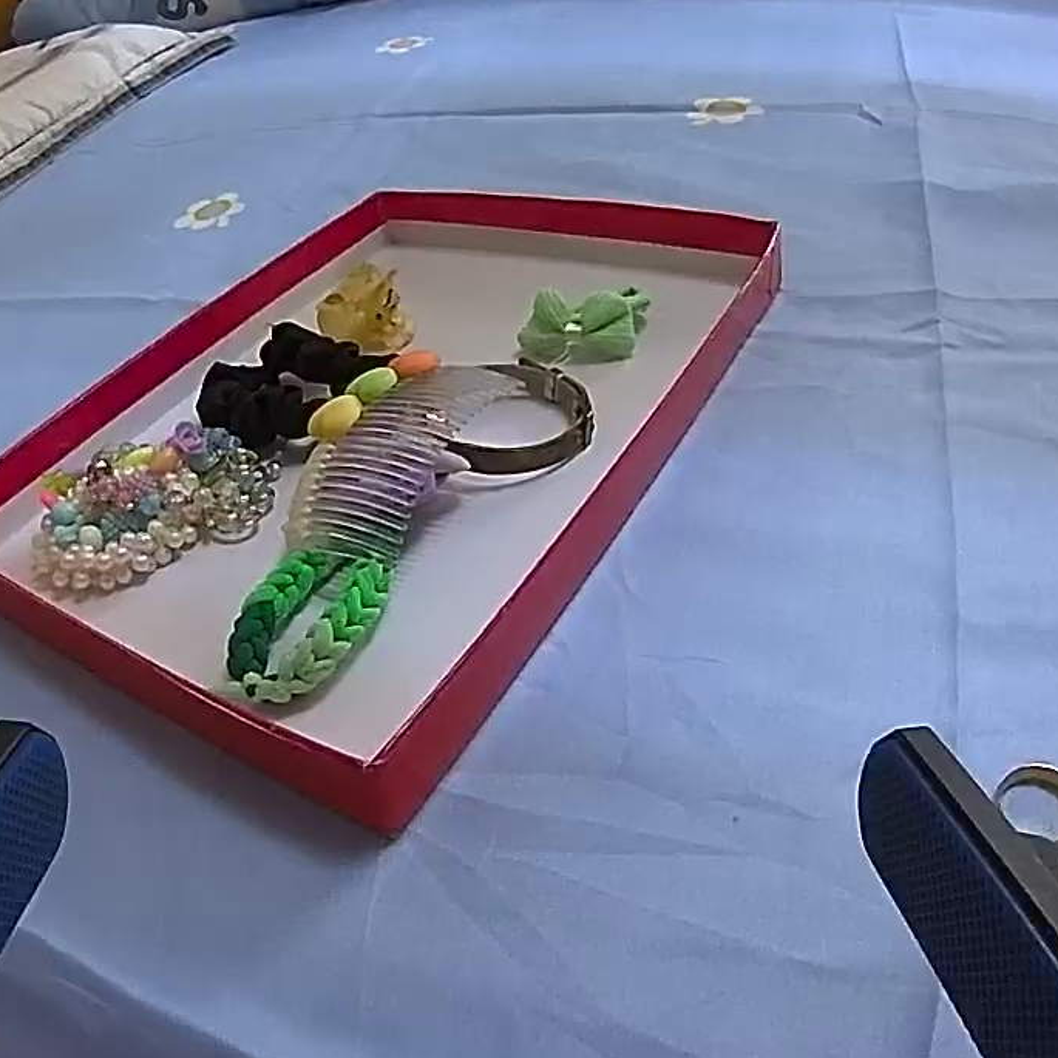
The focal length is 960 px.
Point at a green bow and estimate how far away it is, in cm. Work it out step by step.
Location: (570, 332)
Opposite edges: (522, 329), (644, 324)
Apparent span = √((644 - 522)² + (329 - 324)²) = 122 px
Physical span ≈ 4.7 cm
Depth = focal length · physical span / apparent span = 960 · 4.7 / 122 = 37.0 cm
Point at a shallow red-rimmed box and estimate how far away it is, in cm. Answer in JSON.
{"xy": [373, 771], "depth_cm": 19.2}
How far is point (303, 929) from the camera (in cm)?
19.0
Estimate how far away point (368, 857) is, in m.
0.20
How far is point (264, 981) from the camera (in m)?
0.18
